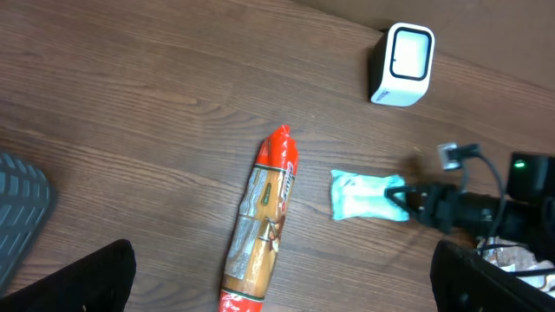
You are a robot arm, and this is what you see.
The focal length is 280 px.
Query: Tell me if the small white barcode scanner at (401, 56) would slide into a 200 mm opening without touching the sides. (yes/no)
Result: Yes
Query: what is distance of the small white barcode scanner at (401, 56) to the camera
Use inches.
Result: Approx. 18.7 in
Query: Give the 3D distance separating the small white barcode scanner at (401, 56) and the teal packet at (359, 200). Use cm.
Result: Approx. 25.4 cm
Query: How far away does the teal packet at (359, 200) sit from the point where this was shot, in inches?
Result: Approx. 18.4 in
